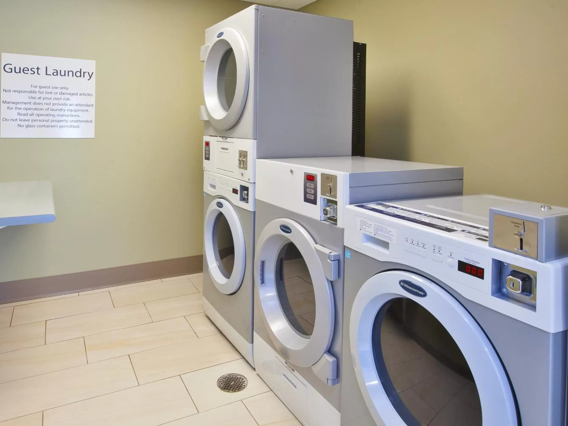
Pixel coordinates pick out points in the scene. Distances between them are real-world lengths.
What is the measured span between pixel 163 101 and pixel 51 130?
82cm

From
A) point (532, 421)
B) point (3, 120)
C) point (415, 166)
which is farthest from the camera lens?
point (3, 120)

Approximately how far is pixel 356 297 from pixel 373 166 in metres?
0.63

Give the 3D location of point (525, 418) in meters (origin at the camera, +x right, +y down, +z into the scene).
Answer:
(0.51, 0.44, 0.95)

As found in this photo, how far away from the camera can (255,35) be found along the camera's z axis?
2.06 metres

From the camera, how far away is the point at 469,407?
3.60 feet

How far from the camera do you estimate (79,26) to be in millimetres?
3130

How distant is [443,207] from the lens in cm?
144

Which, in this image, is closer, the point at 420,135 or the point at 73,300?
the point at 420,135

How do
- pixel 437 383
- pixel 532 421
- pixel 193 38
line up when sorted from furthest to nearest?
pixel 193 38 > pixel 437 383 > pixel 532 421

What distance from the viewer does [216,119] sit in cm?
244

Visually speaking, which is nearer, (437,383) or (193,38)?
(437,383)

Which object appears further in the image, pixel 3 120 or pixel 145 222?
pixel 145 222

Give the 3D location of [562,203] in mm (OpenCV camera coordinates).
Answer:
(1176, -38, 1889)

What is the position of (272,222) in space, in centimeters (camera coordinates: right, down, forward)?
(-5, 4, 192)

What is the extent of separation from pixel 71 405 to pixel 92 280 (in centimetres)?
151

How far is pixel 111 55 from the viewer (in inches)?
128

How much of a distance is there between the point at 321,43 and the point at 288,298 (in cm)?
126

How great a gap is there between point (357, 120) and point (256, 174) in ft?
2.73

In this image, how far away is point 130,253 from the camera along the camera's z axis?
3510mm

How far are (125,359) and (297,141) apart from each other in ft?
4.83

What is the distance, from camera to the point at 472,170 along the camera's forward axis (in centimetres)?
229

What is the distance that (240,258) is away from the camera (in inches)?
88.9
